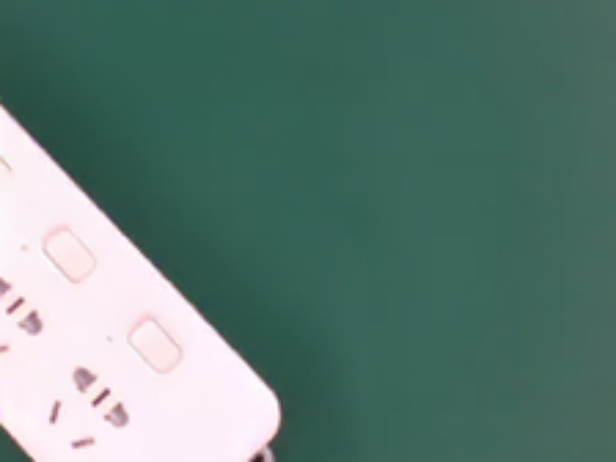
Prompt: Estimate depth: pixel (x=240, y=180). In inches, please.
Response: 17.7

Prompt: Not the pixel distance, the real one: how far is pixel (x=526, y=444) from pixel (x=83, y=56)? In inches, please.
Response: 8.2

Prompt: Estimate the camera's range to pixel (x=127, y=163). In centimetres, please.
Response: 44.4

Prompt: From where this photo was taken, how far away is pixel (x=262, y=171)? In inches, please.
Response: 17.7

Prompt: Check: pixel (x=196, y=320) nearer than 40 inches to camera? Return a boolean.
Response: True

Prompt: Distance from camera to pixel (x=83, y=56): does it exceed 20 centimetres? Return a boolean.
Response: True

